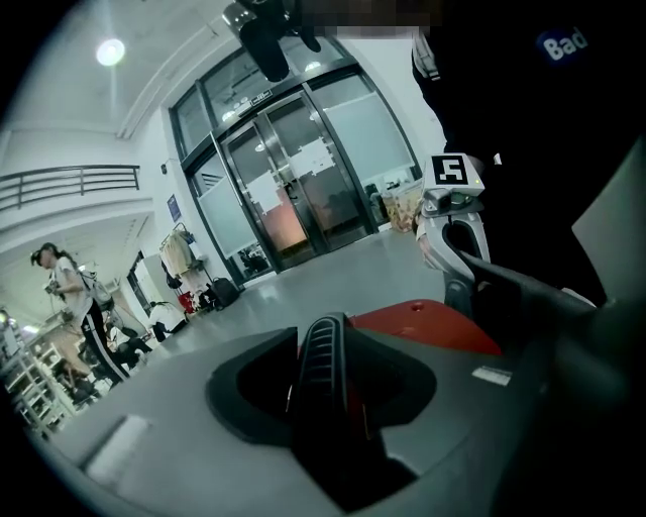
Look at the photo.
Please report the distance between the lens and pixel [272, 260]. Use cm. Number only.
247
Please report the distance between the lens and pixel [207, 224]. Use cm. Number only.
248
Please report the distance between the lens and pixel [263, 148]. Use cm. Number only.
198
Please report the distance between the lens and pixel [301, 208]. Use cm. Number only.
221
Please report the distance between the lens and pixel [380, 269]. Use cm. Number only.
123
